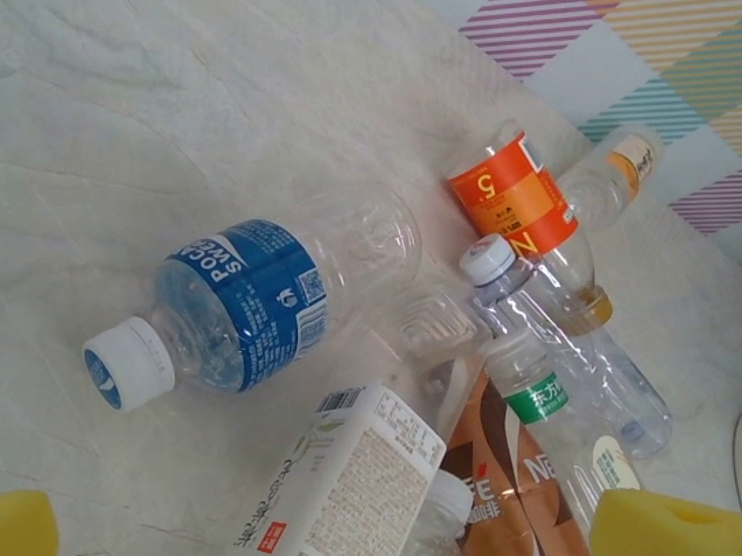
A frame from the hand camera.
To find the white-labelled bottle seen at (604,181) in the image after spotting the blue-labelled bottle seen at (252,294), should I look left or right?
Right
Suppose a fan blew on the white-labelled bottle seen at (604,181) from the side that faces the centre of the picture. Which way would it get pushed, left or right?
Right
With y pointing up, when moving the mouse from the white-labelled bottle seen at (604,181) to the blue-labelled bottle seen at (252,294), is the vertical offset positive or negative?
Negative
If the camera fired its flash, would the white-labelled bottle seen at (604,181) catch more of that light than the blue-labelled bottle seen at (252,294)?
No
